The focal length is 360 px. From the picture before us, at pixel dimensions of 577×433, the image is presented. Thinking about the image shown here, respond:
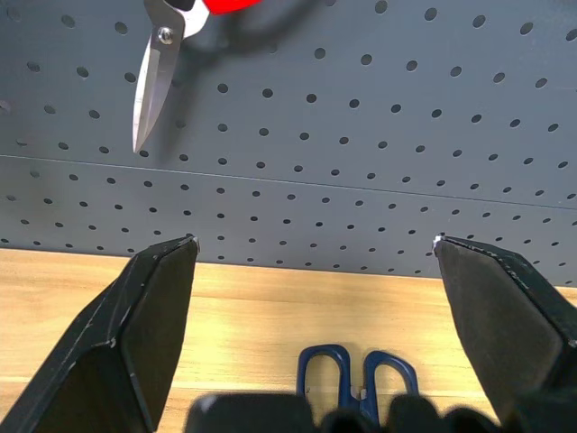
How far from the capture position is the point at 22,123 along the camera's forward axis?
21.9 cm

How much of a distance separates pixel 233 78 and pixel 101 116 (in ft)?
0.283

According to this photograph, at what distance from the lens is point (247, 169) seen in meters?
0.243

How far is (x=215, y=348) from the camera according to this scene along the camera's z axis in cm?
24.1

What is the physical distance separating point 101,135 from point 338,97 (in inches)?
5.90

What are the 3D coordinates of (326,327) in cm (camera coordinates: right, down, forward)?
(2.8, 8.0, 26.0)

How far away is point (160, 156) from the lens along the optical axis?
0.770ft

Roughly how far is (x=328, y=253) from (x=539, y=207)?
0.165m

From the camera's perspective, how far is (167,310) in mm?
79

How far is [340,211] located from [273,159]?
0.230 feet

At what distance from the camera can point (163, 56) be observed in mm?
157

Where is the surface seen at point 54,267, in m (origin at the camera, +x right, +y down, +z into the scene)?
(-0.173, 0.037, 0.260)

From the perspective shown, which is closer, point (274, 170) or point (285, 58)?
point (285, 58)

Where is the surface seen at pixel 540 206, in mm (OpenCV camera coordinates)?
(190, -9, 266)

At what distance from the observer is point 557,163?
0.239 m

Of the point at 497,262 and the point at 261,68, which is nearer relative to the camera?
the point at 497,262

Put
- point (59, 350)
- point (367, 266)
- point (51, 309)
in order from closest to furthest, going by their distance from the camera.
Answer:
point (59, 350), point (51, 309), point (367, 266)

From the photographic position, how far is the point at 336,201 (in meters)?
0.266

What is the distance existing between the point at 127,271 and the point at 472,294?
0.080 metres

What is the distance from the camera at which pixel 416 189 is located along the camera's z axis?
256 mm

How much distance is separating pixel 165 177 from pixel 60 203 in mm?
90

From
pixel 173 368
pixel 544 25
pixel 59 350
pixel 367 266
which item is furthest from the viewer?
pixel 367 266

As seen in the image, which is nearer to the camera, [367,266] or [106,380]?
[106,380]
